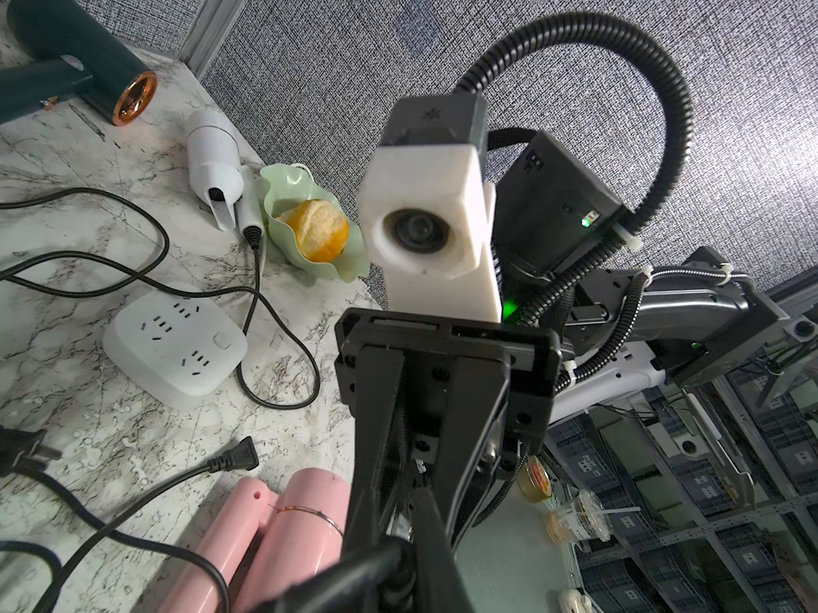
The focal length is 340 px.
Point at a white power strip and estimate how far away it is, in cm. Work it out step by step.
Position in the image: (173, 341)
Edge pixels: (135, 383), (213, 302)
Apparent size = sqrt((213 - 135)^2 + (383 - 302)^2) = 112 px
True size ≈ 9.6 cm
Depth = focal length * true size / apparent size = 340 * 9.6 / 112 = 29.1 cm
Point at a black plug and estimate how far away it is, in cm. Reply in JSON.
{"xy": [6, 448], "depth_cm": 19.7}
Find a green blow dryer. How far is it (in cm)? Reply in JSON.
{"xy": [85, 65], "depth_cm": 35.9}
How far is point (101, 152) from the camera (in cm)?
37.6
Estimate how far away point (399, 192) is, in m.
0.088
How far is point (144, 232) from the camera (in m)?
0.366
